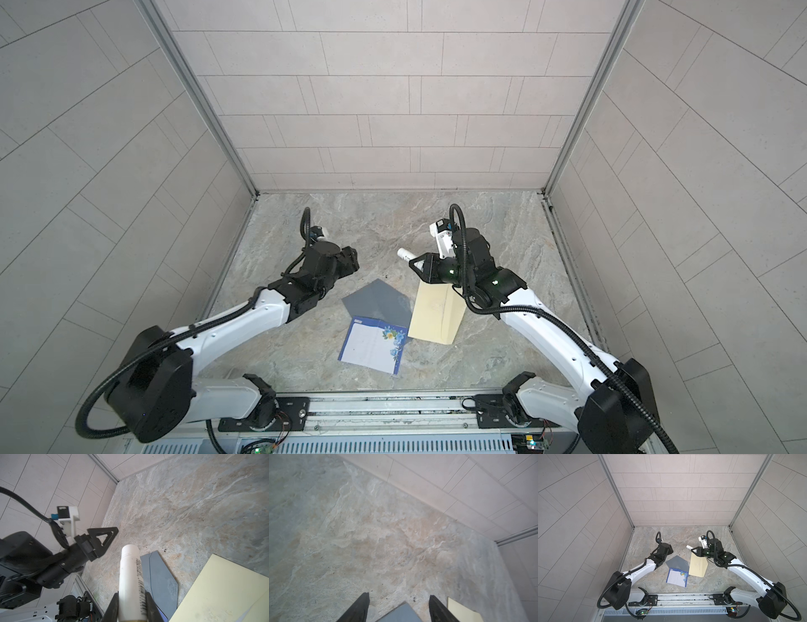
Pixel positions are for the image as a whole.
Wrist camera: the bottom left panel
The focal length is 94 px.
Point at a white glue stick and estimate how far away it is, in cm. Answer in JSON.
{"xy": [130, 570], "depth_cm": 9.4}
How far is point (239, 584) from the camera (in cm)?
19.0
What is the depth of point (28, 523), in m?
0.51
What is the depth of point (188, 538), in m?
0.28
